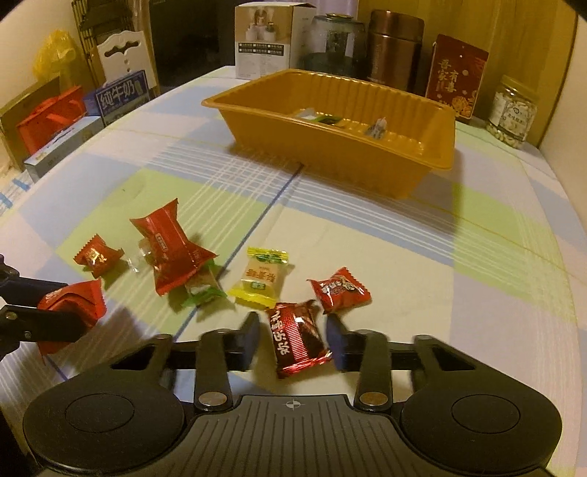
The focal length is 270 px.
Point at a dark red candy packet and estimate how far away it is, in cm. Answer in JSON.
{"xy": [339, 292], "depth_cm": 17.2}
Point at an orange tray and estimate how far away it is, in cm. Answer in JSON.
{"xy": [263, 128], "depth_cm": 26.7}
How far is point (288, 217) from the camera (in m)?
0.24
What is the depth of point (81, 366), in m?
0.14
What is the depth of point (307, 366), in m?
0.14
